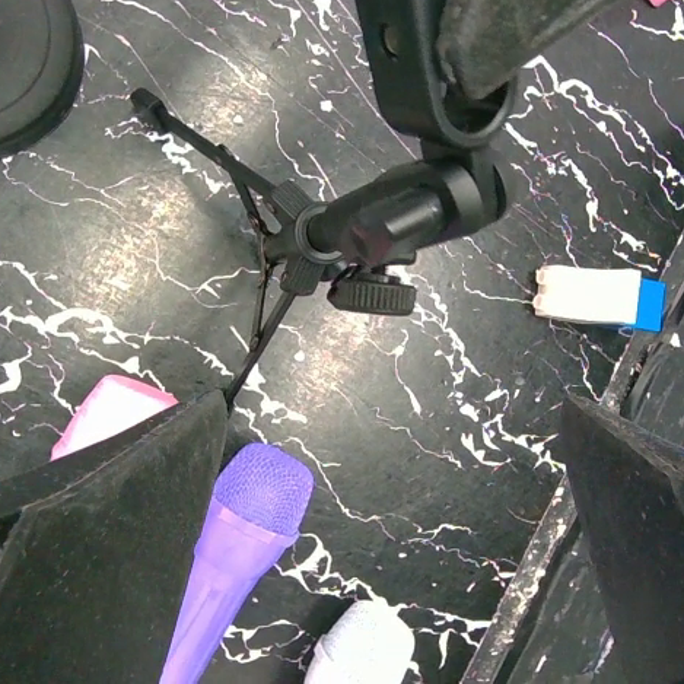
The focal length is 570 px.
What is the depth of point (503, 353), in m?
0.360
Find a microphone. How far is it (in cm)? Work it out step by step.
Location: (369, 643)
Opposite edges: (318, 642), (413, 642)
Size in the image = 413 − 318 = 95 px
True size ≈ 5.0 cm
Distance = focal length × true size ÷ size in the image = 570 × 5.0 ÷ 95 = 30.0 cm
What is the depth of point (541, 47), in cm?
10.3
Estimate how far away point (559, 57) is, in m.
0.370
